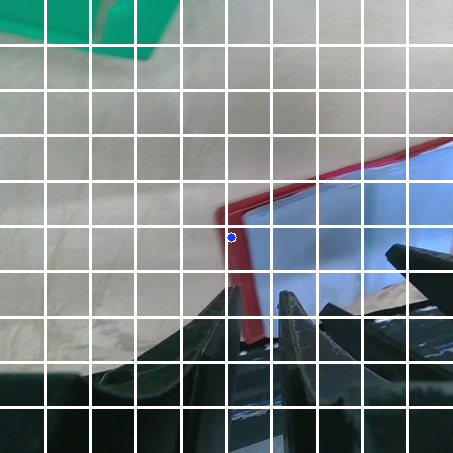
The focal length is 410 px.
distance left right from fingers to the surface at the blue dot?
Left by 1.7 cm
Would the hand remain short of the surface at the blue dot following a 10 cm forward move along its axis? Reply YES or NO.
NO
